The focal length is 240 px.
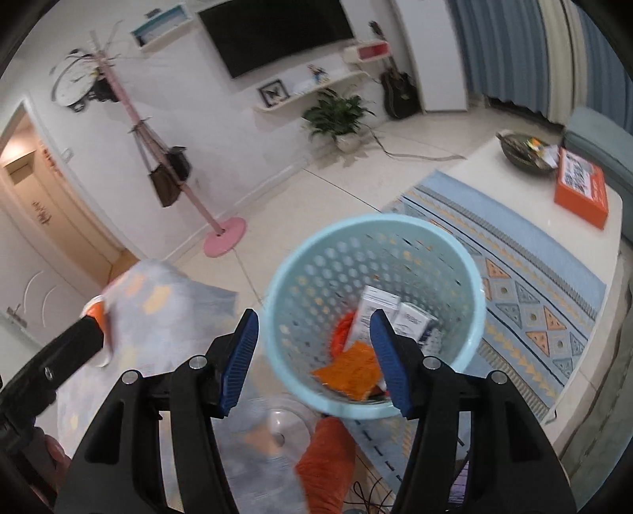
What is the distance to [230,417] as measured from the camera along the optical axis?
0.161 m

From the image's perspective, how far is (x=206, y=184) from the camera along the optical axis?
158.6 centimetres

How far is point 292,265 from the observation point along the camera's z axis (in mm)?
340

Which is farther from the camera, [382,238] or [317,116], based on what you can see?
[317,116]

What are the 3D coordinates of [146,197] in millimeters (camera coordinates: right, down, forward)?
(-1205, -423, 1386)

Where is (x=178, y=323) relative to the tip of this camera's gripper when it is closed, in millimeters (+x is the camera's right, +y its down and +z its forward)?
(-149, 35, 97)

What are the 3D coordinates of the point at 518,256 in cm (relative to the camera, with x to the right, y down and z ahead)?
(49.8, -0.2, 44.8)

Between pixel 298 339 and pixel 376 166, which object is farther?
pixel 376 166

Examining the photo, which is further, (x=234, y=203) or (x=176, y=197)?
(x=234, y=203)

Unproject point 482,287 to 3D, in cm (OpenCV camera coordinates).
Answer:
(18.0, 3.2, 21.8)

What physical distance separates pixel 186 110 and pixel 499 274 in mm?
1798

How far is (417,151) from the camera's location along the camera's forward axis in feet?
5.071

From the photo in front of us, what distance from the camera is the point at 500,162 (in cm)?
65.2

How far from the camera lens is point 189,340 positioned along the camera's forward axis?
20.8 cm

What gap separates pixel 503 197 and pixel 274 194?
60.08 inches

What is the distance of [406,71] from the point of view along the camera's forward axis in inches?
67.80

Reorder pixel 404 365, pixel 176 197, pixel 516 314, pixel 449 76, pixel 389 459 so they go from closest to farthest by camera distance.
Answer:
pixel 404 365
pixel 389 459
pixel 516 314
pixel 176 197
pixel 449 76

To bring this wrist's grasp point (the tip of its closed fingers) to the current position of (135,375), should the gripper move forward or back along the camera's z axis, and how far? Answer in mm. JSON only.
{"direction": "back", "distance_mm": 73}

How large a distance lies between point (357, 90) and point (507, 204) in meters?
1.731

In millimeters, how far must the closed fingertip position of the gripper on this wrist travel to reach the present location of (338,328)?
309

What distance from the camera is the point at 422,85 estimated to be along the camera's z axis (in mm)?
1669

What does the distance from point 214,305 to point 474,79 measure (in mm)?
2708

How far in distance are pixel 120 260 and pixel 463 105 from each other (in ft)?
13.881

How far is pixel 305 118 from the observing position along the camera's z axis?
161.9 cm

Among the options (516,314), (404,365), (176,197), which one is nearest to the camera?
(404,365)

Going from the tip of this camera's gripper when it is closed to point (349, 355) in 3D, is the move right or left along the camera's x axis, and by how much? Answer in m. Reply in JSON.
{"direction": "right", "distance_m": 0.049}

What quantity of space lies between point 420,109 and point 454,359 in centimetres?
250.0
